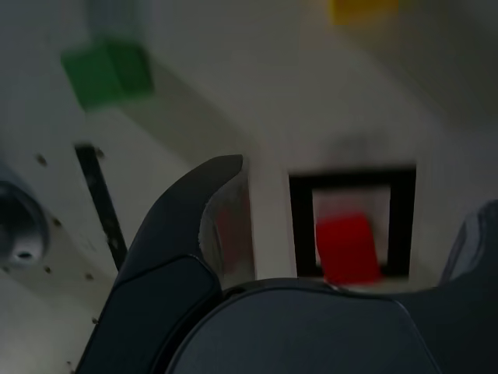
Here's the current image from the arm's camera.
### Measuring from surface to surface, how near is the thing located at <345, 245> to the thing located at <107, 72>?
17 cm

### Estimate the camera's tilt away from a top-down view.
24°

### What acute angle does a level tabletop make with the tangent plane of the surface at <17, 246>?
32°

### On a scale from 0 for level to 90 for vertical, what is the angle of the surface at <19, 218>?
29°

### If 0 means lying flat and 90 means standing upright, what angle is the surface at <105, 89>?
3°

